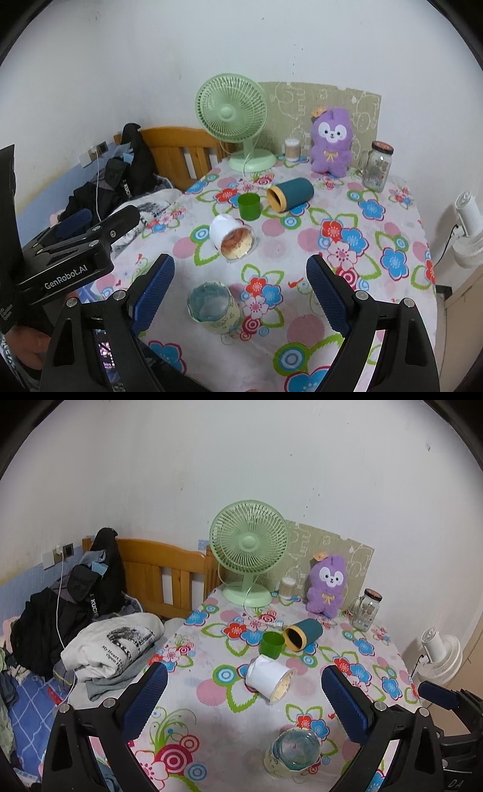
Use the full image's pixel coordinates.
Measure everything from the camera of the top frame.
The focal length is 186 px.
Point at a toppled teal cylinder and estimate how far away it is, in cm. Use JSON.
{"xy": [290, 193], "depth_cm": 42.0}
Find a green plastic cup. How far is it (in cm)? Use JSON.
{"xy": [249, 206], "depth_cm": 40.8}
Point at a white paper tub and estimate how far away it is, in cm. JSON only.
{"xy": [231, 241], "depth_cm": 38.4}
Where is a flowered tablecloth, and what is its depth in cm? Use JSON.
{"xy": [356, 241], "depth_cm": 33.9}
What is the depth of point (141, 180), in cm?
93.2
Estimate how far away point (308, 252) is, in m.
0.34
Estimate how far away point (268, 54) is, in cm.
47.4
